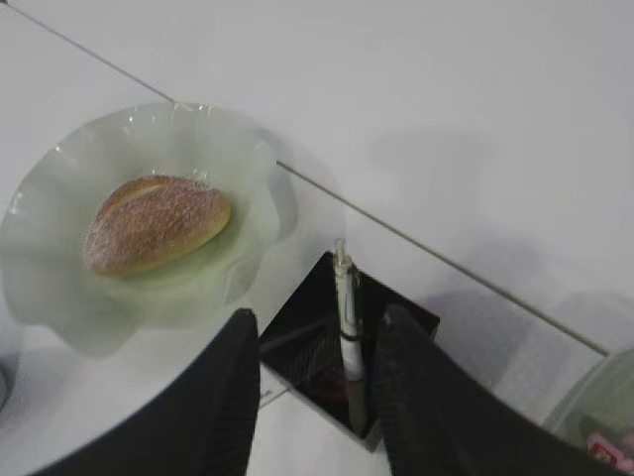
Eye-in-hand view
Along the approach direction, how far must the gripper still advance to reach the bread at [159, 217]? Report lengths in m. No need to be exact.
Answer: 0.22
left or right of the gripper, the bread at [159, 217]?
Answer: left
